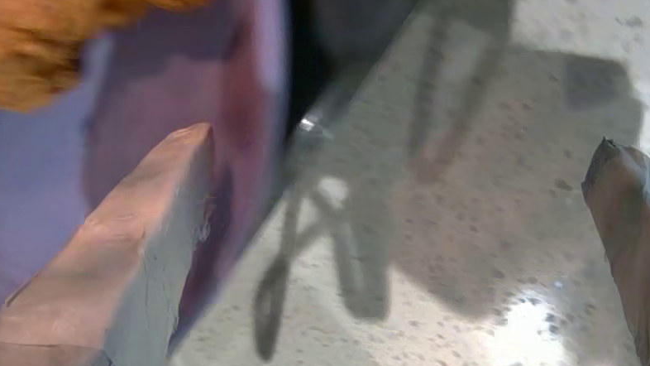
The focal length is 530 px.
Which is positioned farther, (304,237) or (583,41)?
(304,237)

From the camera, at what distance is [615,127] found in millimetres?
160

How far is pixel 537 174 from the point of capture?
0.173m

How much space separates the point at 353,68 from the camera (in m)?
0.183

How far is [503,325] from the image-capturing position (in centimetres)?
19.1

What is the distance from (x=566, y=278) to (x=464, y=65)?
0.263 ft

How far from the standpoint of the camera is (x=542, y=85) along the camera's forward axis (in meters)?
0.165

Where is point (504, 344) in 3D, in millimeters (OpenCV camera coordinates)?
(66, 59, 192)

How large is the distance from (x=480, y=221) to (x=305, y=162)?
68mm

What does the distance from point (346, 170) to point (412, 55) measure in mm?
48

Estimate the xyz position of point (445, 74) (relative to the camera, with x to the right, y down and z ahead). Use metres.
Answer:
(0.040, -0.036, 0.176)

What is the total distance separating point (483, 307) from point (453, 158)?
0.185ft

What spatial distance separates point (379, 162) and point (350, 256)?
40 millimetres

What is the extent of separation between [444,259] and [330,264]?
4.6cm

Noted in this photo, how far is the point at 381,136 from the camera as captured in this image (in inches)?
7.48

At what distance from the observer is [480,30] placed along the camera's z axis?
0.168m

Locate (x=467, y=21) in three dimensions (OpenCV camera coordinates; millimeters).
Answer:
(46, -52, 169)

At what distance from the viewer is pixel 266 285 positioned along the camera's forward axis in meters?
0.227

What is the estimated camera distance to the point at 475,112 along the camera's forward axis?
0.175m

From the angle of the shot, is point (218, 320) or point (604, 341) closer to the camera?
point (604, 341)
